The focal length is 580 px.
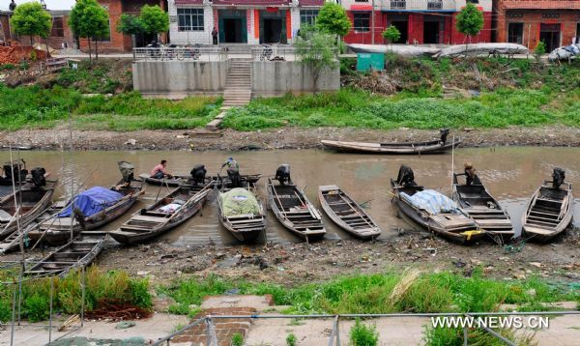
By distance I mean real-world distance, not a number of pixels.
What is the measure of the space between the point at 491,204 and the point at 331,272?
21.7ft

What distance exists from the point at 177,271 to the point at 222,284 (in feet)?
6.00

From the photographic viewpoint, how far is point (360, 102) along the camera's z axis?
3228cm

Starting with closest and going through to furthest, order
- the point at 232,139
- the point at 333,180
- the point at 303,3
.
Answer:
the point at 333,180, the point at 232,139, the point at 303,3

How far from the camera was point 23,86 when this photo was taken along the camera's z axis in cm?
3447

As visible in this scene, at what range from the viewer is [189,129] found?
97.1 feet

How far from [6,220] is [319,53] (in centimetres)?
2013

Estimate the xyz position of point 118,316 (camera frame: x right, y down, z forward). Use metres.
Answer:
(-3.16, 2.64, 10.73)

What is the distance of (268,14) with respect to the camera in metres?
42.0

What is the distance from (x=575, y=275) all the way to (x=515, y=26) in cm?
3351

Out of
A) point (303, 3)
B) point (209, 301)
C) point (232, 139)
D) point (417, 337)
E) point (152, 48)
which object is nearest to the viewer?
point (417, 337)

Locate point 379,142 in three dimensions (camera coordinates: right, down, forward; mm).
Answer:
(4251, -1448, 27719)

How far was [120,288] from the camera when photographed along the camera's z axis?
1102cm

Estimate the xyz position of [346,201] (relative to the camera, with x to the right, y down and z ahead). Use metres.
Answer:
(1.83, 0.92, 18.83)

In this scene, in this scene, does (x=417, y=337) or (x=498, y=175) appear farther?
(x=498, y=175)

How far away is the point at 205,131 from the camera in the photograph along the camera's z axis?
28984 millimetres

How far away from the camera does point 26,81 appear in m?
35.3

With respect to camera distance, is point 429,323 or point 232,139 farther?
point 232,139

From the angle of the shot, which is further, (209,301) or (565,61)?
(565,61)

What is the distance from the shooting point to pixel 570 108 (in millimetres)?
31828

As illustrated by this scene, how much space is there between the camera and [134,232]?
634 inches

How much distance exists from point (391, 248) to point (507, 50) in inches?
1058

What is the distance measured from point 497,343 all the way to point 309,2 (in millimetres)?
36058
